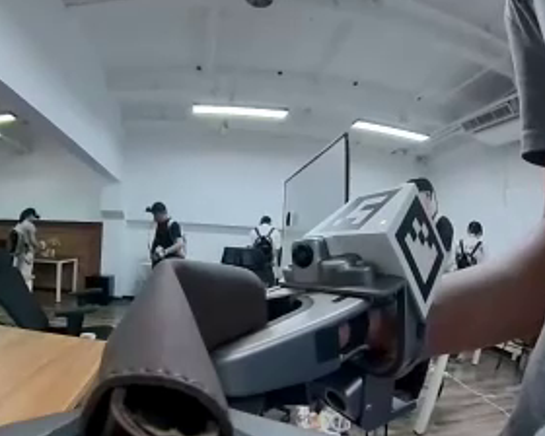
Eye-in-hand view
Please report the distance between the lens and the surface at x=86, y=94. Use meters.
2.79 meters.

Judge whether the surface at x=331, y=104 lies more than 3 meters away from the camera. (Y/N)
Y.

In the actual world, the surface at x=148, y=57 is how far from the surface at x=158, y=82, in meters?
0.45 meters.

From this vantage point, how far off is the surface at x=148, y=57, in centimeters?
333 centimeters.

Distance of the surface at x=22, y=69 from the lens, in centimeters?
152 centimeters.

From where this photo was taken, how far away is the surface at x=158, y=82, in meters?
3.74 meters.

